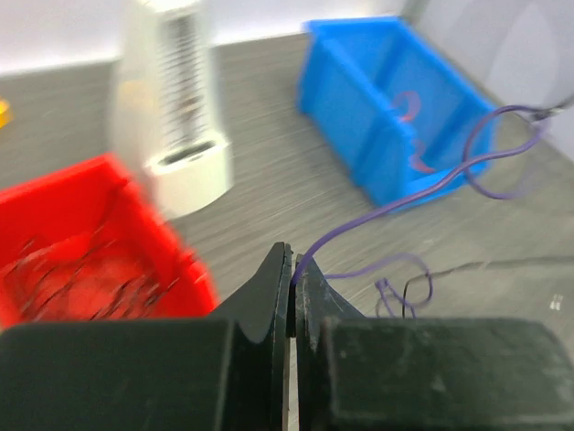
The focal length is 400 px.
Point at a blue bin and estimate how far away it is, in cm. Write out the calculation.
Pixel: (373, 62)
Opposite edges: (332, 148), (428, 46)
Apparent size = sqrt((428 - 332)^2 + (148 - 46)^2) = 140 px
Real size: about 18.2 cm
Depth = focal length * real size / apparent size = 400 * 18.2 / 140 = 52.0 cm
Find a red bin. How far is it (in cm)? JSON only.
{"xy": [77, 256], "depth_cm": 34.2}
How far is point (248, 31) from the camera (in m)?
0.632
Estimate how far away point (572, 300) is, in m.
0.465
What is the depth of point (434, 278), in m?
0.433
